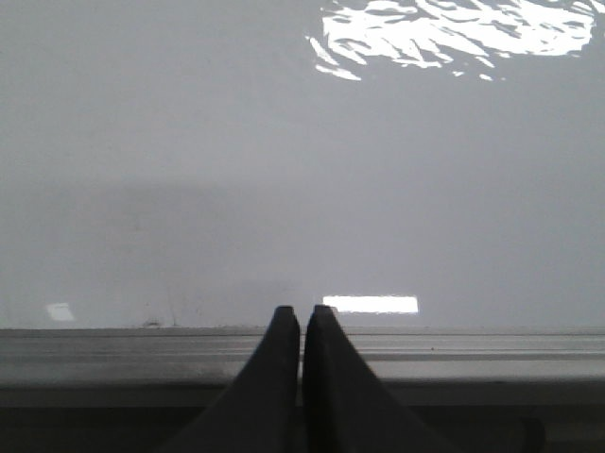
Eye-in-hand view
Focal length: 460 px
<question>What's the depth of pixel (298, 407) in this frame? [centimetres]</question>
<answer>10.1 cm.</answer>
<question>Please give distance of pixel (298, 407) from pixel (588, 241). [centimetres]</question>
<answer>13.8 cm.</answer>
<question>I want to know how far pixel (405, 73) is from pixel (586, 289). [centimetres]</question>
<answer>10.8 cm.</answer>
<question>what depth is pixel (203, 301) at
[centimetres]</question>
<answer>17.8 cm.</answer>
